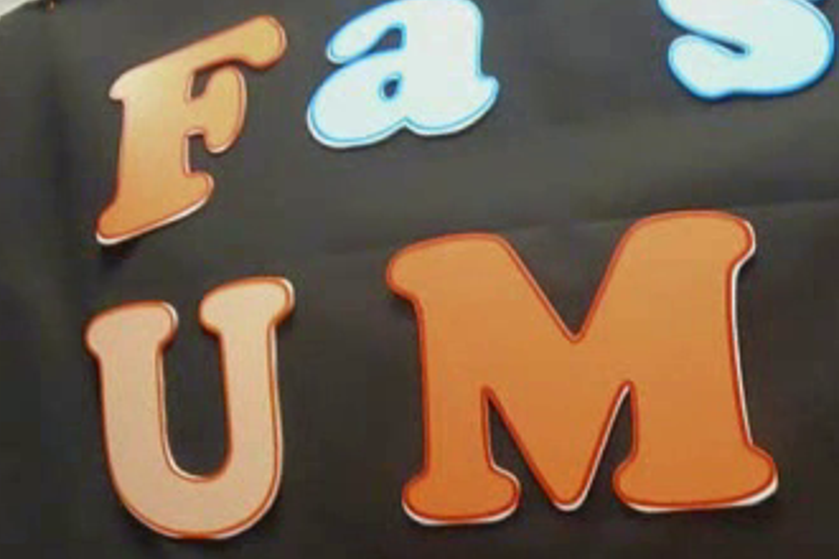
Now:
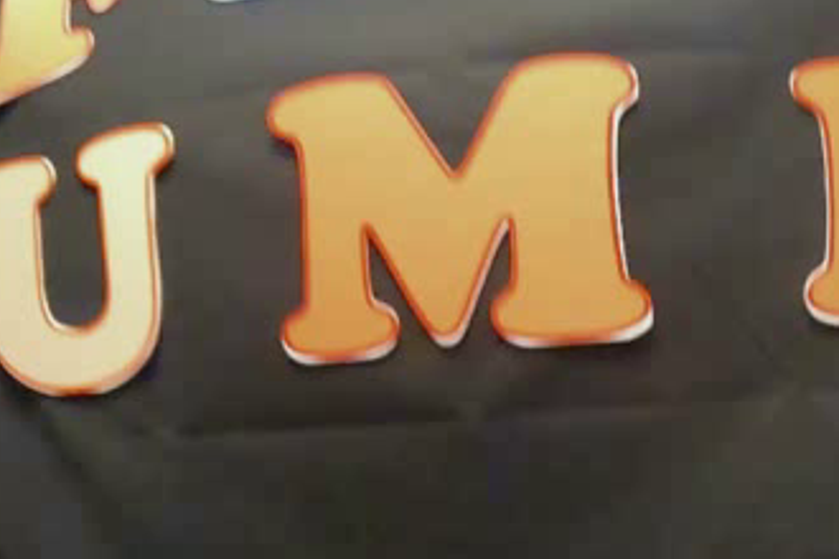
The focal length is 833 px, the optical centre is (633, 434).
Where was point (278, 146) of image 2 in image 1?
[398, 304]
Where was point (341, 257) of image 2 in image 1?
[462, 420]
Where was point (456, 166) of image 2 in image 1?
[575, 328]
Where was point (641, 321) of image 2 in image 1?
[766, 487]
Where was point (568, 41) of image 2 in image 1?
[683, 197]
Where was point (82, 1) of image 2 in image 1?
[200, 141]
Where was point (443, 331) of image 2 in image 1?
[564, 497]
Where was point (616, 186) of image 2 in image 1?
[736, 349]
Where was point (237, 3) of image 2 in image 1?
[353, 151]
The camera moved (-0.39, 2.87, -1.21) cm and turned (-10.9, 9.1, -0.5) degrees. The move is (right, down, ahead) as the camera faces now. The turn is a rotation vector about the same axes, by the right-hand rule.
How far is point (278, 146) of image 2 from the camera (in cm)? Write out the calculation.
Same point in image 1: (398, 304)
Lens distortion: too large to triangulate
Depth ≈ 77.7 cm
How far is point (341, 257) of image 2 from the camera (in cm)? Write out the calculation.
Same point in image 1: (462, 420)
Lens distortion: too large to triangulate
Depth ≈ 78.6 cm
